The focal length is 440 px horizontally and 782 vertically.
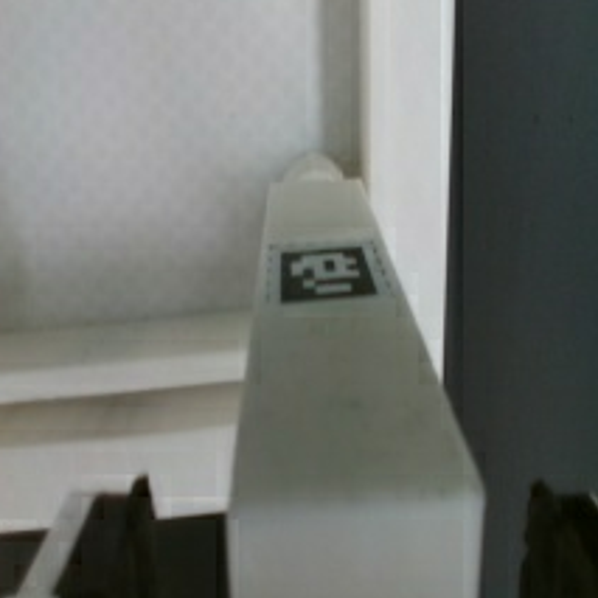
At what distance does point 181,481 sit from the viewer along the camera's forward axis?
16.3 centimetres

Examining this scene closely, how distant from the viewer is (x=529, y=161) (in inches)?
6.99

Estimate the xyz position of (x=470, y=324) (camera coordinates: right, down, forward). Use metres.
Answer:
(0.074, 0.006, 0.190)

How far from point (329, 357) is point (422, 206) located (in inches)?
3.36

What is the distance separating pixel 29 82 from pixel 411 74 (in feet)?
0.463

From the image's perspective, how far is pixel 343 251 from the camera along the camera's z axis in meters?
0.114

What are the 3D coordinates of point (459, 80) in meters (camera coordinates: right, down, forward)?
(0.063, -0.048, 0.172)

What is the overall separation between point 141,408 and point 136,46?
0.251ft

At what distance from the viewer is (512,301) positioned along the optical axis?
188 millimetres

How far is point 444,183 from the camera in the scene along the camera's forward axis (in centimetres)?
15.1

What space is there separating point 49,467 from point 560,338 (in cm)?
20.8

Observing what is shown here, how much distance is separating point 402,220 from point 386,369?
83 mm

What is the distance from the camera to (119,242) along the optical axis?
18.1 centimetres

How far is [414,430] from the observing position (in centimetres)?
6.4

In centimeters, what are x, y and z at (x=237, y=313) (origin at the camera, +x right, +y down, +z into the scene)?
(-2.6, 0.3, 18.5)

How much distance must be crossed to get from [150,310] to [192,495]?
0.049m

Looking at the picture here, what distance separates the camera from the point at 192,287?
7.25 inches

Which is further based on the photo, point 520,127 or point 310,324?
point 520,127

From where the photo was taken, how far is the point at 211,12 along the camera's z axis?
0.167m

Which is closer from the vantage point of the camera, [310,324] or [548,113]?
[310,324]
